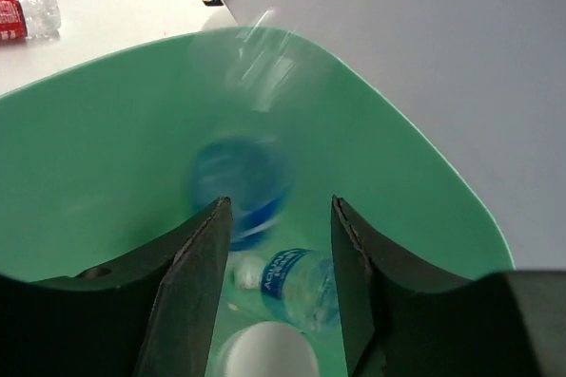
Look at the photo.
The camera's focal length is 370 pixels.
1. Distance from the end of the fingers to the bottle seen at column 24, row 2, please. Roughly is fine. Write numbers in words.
Forty-four centimetres
